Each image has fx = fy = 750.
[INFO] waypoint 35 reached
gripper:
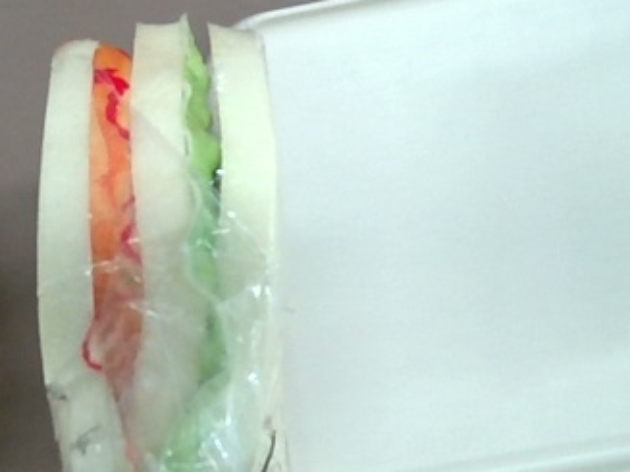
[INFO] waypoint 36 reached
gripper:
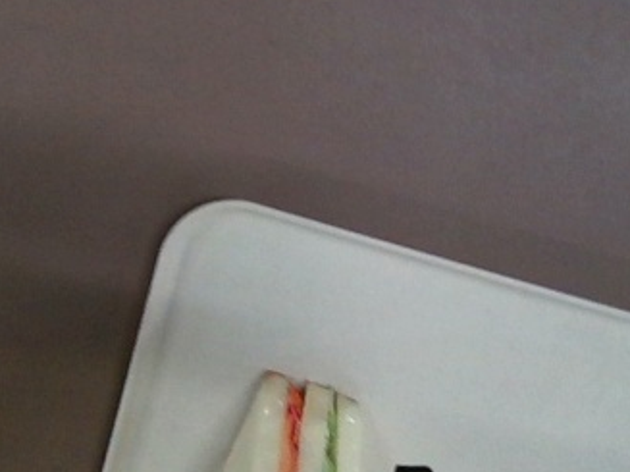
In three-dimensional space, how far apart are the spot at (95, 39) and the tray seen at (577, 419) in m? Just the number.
0.277
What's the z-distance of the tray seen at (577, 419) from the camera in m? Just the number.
0.356
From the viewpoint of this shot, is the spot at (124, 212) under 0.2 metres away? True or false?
false
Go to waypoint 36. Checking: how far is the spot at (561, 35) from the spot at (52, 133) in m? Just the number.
0.224
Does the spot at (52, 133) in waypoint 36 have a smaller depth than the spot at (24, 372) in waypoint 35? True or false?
true
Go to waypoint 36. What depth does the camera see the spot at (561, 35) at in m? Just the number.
0.326
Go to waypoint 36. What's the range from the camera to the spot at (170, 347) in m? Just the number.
0.344
